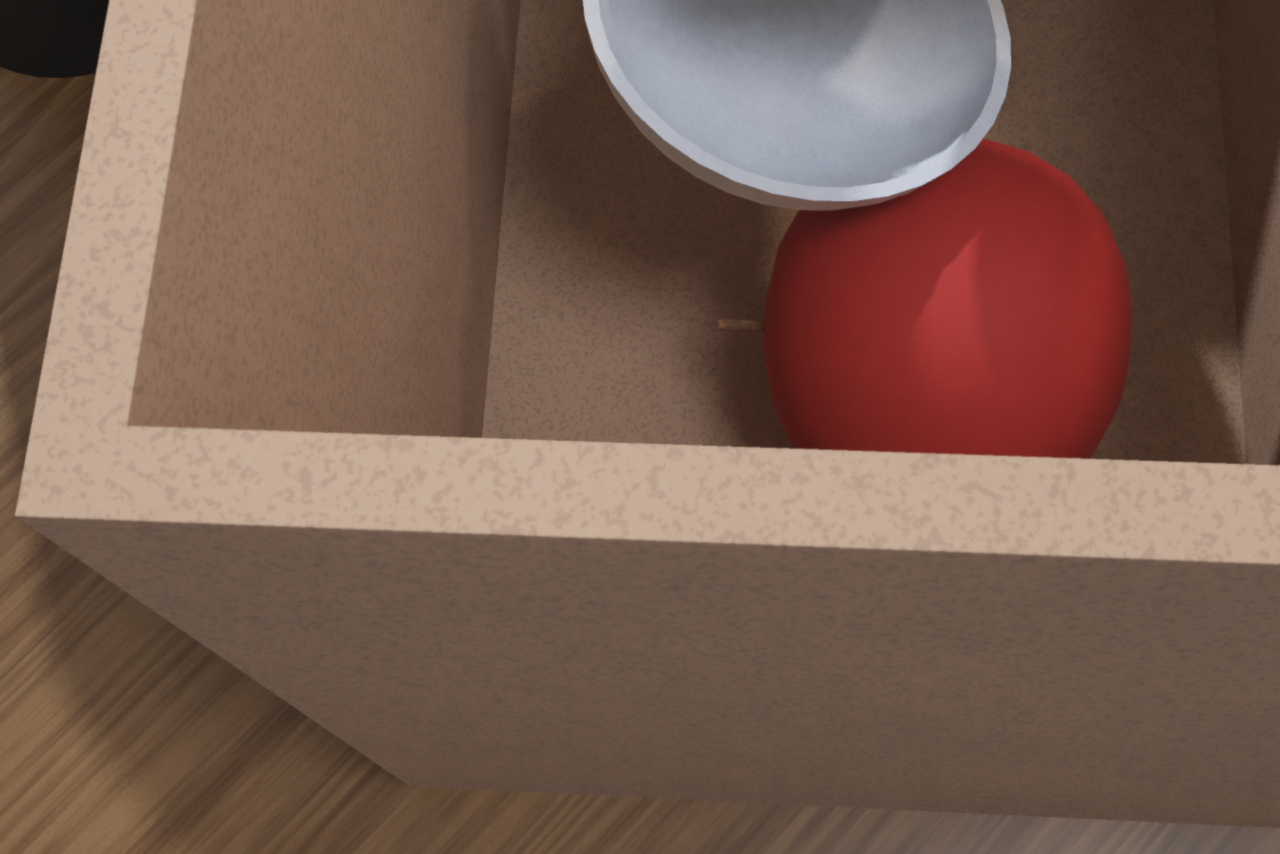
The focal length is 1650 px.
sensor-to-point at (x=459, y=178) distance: 355 millimeters.
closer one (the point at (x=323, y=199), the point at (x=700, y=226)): The point at (x=323, y=199).
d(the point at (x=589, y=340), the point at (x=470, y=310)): 40 millimeters.
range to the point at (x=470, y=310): 374 millimeters.
